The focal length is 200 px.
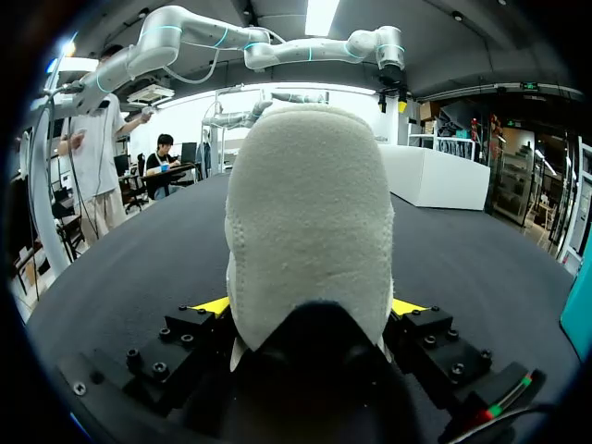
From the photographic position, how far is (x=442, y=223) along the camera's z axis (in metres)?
0.32

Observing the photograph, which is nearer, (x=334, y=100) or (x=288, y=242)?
(x=288, y=242)

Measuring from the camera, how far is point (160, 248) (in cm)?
20.5

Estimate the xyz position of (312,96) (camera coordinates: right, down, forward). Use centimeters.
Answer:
(1.8, -108.7, 134.9)

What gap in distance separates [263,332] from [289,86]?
199.66 inches

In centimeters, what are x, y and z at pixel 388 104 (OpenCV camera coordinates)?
(200.5, -317.8, 396.8)

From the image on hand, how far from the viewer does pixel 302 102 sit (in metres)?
1.37

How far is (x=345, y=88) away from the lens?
3.82m

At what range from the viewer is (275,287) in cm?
6.3

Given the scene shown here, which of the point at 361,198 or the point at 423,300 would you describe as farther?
the point at 423,300

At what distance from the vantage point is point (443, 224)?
1.036ft

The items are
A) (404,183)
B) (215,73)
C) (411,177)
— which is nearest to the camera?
(411,177)

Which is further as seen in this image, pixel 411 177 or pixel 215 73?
pixel 215 73

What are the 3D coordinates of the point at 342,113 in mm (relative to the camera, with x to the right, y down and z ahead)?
(12, -43, 63)

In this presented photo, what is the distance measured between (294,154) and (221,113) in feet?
6.55

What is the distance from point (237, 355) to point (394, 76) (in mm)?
765

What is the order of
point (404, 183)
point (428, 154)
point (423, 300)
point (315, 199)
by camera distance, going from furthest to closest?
point (404, 183) → point (428, 154) → point (423, 300) → point (315, 199)

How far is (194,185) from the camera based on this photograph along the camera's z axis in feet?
2.00

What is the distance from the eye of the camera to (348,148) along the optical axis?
2.38 inches

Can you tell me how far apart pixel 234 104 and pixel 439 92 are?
4918mm

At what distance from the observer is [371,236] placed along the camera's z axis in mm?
63

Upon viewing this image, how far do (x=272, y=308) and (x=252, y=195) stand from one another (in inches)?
1.56

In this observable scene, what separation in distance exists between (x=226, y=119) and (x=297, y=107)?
75.71 inches
